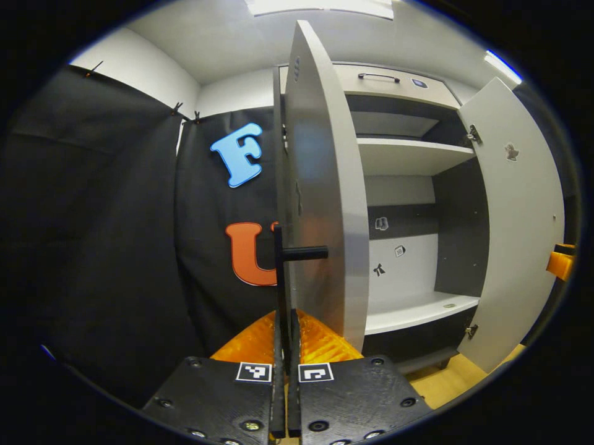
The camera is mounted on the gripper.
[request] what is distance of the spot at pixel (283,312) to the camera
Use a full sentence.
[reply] Relative to the camera, the spot at pixel (283,312) sits at a depth of 11.9 centimetres.
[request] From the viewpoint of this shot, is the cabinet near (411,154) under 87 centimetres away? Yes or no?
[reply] Yes.
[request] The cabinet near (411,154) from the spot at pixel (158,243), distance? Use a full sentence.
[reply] Taking depth into account, the cabinet near (411,154) and the spot at pixel (158,243) are 88.4 centimetres apart.
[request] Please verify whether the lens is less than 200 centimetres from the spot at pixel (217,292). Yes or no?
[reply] Yes.
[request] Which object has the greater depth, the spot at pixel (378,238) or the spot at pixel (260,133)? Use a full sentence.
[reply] Depth comparison of the spot at pixel (378,238) and the spot at pixel (260,133): the farther is the spot at pixel (260,133).
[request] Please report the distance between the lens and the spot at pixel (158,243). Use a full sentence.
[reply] Seen from the camera, the spot at pixel (158,243) lies at a depth of 62.8 centimetres.
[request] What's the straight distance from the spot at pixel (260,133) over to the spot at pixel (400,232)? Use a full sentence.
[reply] A straight line from the spot at pixel (260,133) to the spot at pixel (400,232) would be 77.8 centimetres long.
